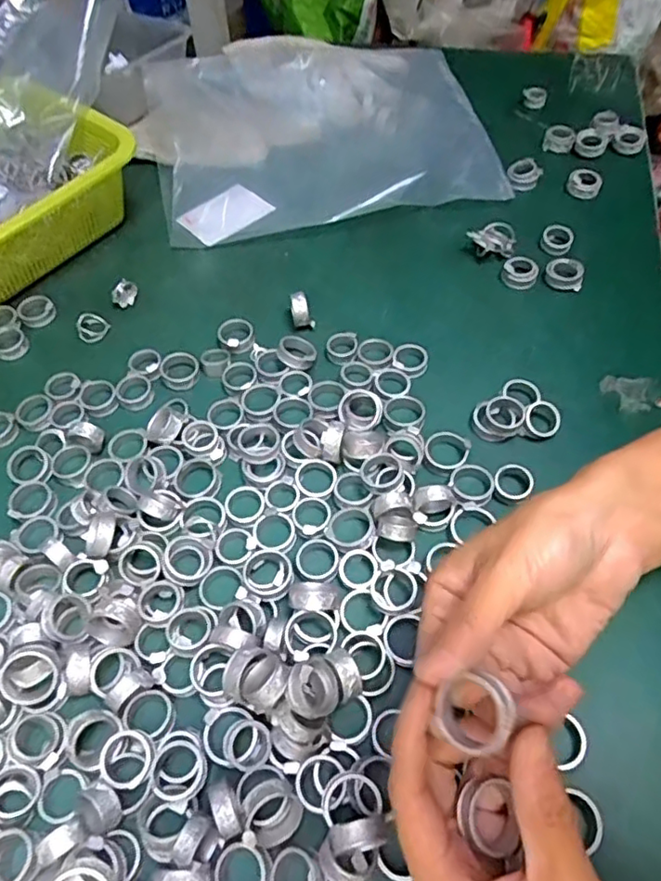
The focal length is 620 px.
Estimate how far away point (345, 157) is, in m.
0.547
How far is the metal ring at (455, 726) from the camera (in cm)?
22.4
